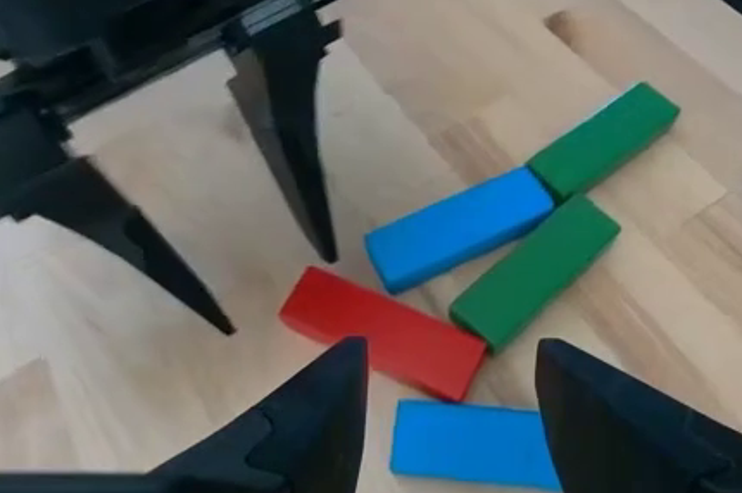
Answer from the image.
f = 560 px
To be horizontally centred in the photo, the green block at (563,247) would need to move left.
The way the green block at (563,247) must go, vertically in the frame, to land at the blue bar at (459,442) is down.
